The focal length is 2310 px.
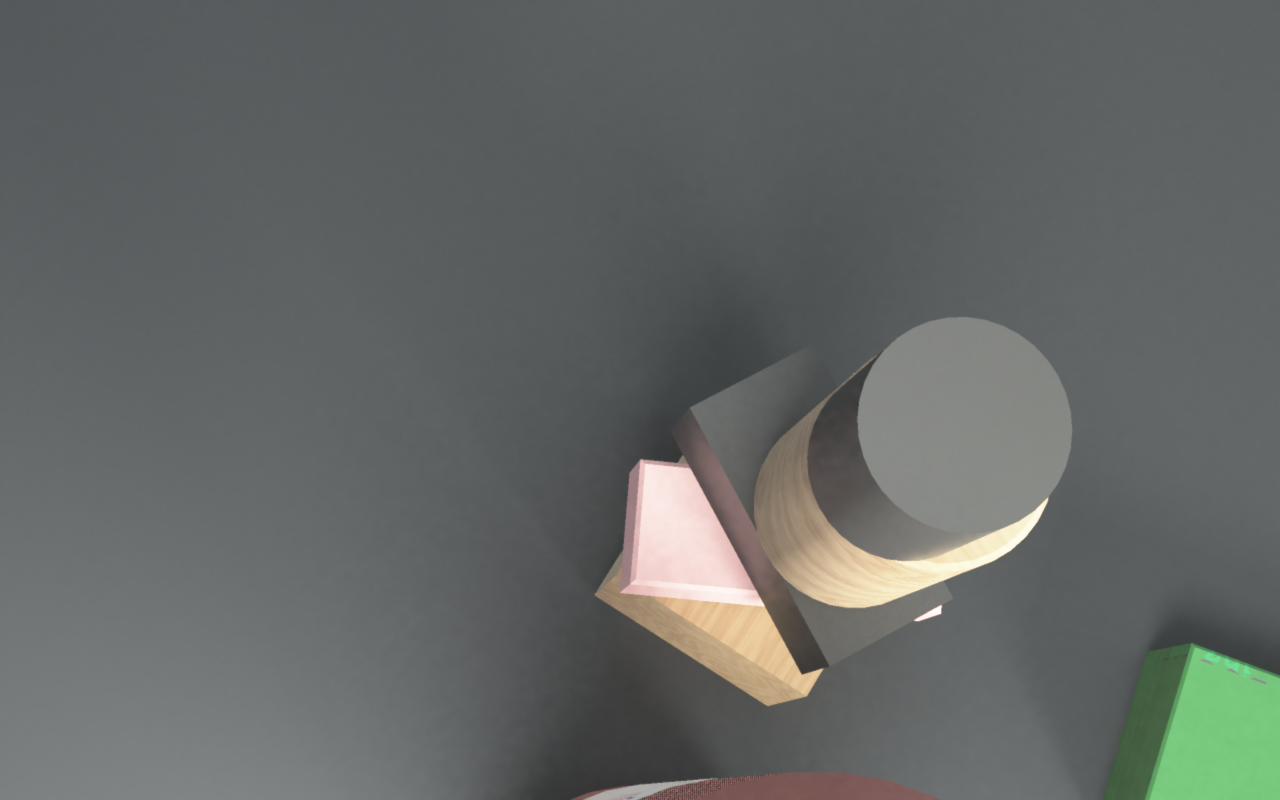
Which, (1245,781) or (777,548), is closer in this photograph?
(777,548)

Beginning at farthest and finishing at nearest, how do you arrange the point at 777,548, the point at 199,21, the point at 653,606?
the point at 199,21, the point at 653,606, the point at 777,548

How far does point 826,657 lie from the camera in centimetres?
47.8

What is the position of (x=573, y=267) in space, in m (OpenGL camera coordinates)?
(-0.017, 0.034, -0.596)

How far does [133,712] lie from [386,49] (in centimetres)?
18.0

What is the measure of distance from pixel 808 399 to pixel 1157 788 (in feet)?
0.478

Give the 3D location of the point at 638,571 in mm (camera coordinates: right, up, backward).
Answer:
(0, -38, -508)

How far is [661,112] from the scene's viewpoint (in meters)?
0.606

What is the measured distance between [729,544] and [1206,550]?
6.19 inches

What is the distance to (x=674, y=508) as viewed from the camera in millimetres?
512

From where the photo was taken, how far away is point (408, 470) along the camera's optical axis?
0.581m

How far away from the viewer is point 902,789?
347 millimetres

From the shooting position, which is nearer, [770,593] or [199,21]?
[770,593]

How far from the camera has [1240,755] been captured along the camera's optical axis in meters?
0.559

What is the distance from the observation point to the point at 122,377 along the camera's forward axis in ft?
1.893

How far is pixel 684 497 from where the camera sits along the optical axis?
0.512m

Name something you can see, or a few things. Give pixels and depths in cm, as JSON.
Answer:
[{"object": "cylinder", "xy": [940, 440], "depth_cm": 36.6}]

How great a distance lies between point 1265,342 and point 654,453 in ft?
0.548
